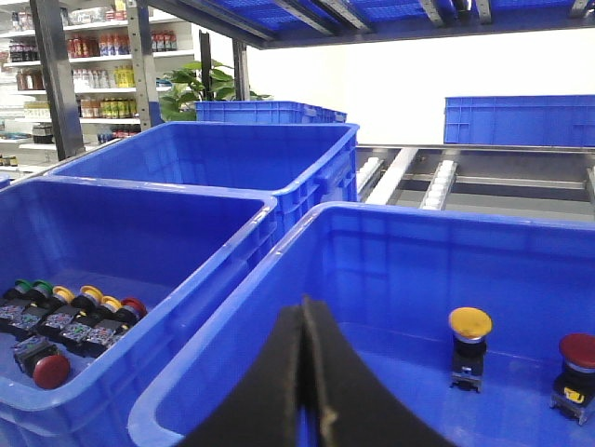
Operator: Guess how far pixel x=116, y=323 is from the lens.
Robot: ~572 millimeters
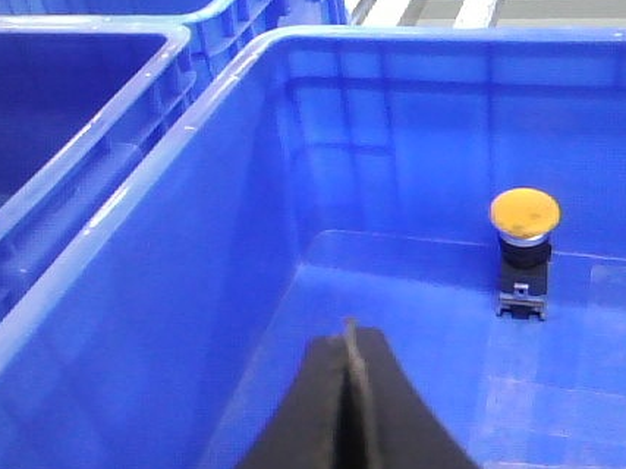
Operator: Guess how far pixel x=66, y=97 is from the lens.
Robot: ~538 millimeters
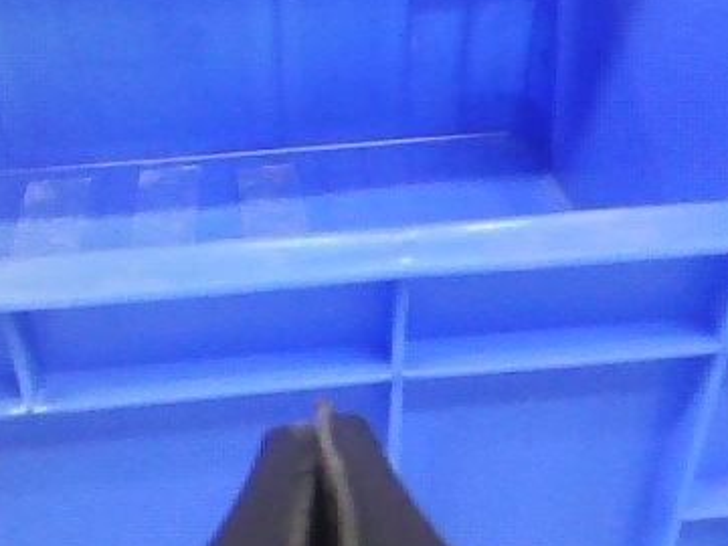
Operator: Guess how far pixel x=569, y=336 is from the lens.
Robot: ~195 millimeters
